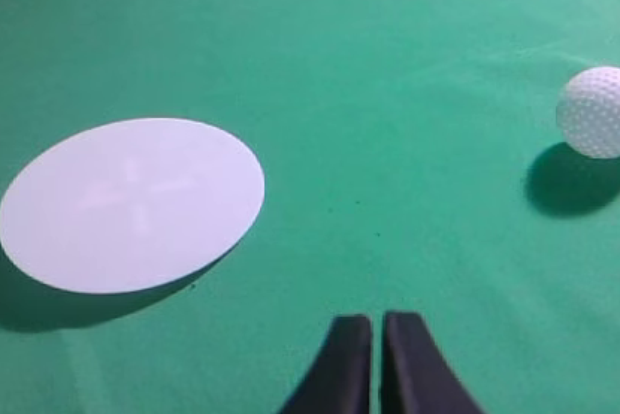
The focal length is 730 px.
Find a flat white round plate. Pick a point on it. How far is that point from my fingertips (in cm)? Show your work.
Where the fingertips would meet: at (379, 371), depth: about 12.0 cm
Flat white round plate: at (129, 204), depth: about 34.6 cm
Forward = object depth - fingertip depth = 34.6 - 12.0 = 22.6 cm
Right of the fingertips: about -11.4 cm
Down from the fingertips: about -1.9 cm
Distance = sqrt(forward^2 + right^2 + down^2) = sqrt(22.6^2 + (-11.4)^2 + (-1.9)^2) = 25.4 cm
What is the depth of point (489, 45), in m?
0.420
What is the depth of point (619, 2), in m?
0.436
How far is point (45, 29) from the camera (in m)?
0.524
